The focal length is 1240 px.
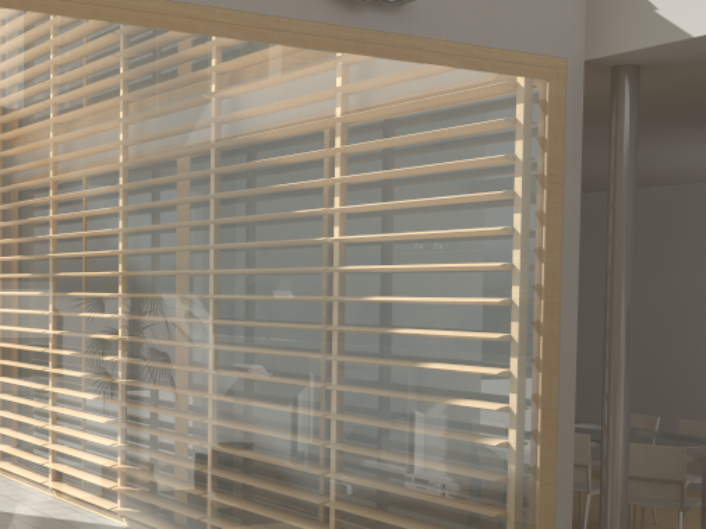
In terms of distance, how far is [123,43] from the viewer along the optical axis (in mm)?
4258

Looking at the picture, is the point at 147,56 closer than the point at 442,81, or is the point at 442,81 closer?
the point at 147,56

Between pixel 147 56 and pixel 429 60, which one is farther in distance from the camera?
pixel 429 60

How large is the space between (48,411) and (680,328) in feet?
26.9

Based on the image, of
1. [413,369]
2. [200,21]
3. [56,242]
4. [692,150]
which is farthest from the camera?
[692,150]

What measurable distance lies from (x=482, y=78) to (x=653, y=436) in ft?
13.7

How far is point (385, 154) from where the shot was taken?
4.89 m

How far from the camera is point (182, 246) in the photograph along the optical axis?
437cm

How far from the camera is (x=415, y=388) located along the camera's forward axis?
4.96 metres

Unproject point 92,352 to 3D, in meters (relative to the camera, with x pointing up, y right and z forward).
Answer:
(-0.30, -0.89, 4.17)

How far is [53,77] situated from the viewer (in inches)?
162

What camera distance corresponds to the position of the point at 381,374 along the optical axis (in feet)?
16.0

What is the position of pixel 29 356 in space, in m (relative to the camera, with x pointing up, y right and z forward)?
(-0.30, -1.07, 4.04)

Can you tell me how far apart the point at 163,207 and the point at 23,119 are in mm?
580

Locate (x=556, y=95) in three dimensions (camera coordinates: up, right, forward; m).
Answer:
(0.71, 0.85, 5.40)

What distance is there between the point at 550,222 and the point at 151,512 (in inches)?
85.0

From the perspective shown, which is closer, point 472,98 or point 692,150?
point 472,98

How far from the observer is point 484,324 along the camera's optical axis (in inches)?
203

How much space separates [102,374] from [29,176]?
0.71m

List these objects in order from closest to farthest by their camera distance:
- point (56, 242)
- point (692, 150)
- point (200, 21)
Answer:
1. point (56, 242)
2. point (200, 21)
3. point (692, 150)

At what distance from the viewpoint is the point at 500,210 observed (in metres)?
5.21

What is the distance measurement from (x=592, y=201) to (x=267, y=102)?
804cm

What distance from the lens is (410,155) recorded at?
4957 mm
